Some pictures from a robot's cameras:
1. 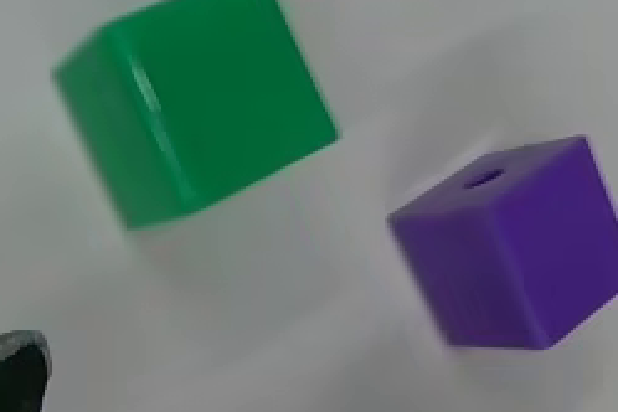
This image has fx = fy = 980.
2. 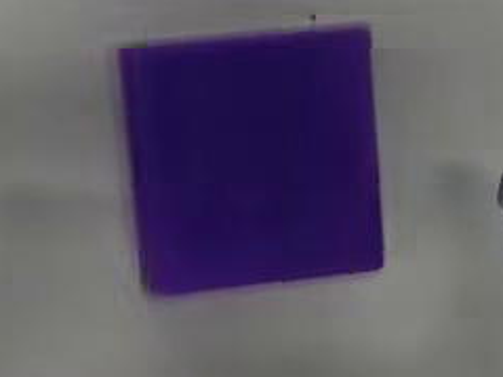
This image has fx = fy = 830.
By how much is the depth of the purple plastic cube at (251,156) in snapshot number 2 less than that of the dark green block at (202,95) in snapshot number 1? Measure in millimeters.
31

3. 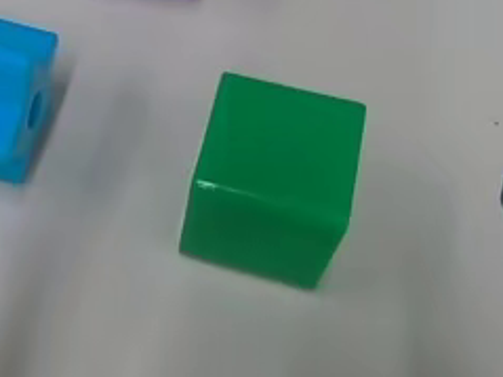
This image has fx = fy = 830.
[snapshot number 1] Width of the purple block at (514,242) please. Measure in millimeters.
37

